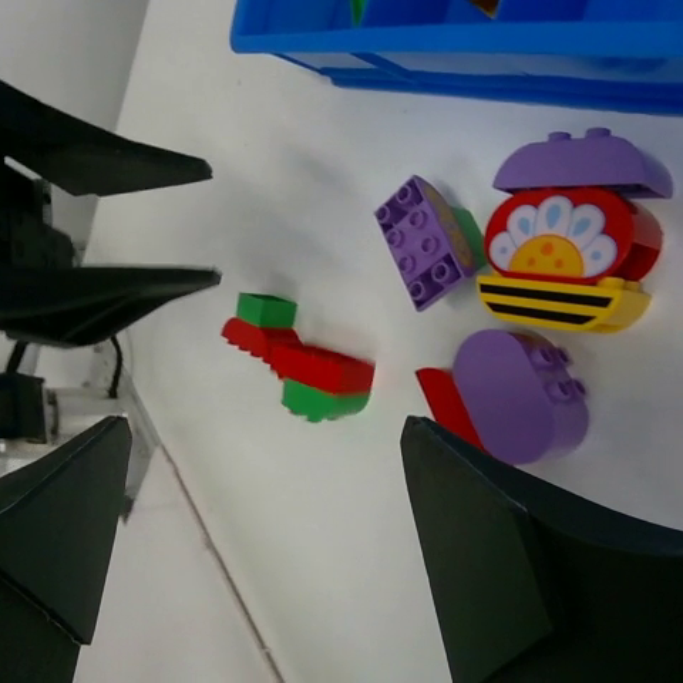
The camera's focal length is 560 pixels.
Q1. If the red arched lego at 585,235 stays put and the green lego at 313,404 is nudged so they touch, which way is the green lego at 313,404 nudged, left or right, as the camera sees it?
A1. Right.

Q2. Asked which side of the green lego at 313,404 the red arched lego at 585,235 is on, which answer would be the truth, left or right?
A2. Right.

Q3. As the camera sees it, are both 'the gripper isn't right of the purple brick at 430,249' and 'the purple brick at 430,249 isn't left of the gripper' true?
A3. Yes.

